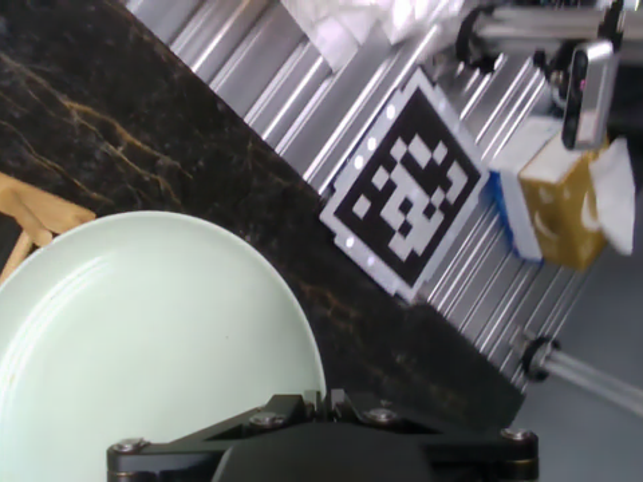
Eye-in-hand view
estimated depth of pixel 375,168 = 22.5 in
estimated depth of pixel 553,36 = 19.0 in
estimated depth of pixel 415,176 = 23.9 in
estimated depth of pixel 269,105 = 19.3 in
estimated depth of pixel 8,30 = 14.4 in
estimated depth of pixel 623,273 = 40.6 in
